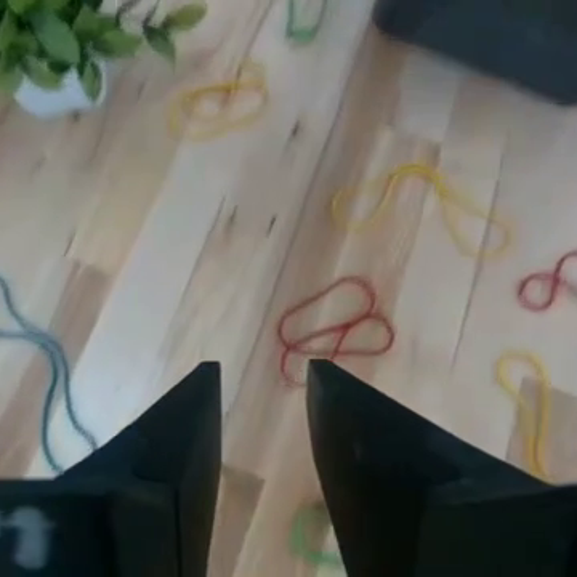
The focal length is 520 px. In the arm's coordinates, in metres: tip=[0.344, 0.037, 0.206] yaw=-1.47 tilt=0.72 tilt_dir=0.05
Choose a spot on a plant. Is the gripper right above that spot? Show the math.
Plant: at (34, 39)
Spot straight below the gripper: (224, 455)
Error right in the image ≈ -0.100 m
Error up in the image ≈ 0.191 m
Image right, in the arm's axes = (cos(yaw), sin(yaw)) = (cos(-1.47), sin(-1.47)) = (0.101, -0.995)
Image up, in the arm's axes = (-sin(yaw), cos(yaw)) = (0.995, 0.101)
Move = error right × image right + error up × image up = -0.100 × (0.101, -0.995) + 0.191 × (0.995, 0.101) = (0.180, 0.119) m
Target = tip + move = (0.344, 0.037) + (0.180, 0.119) = (0.524, 0.156) m
Distance to move = √(0.180² + 0.119²) = 0.216 m
Lined up (within 0.02 m)? 0.216 ≥ 0.02, so no
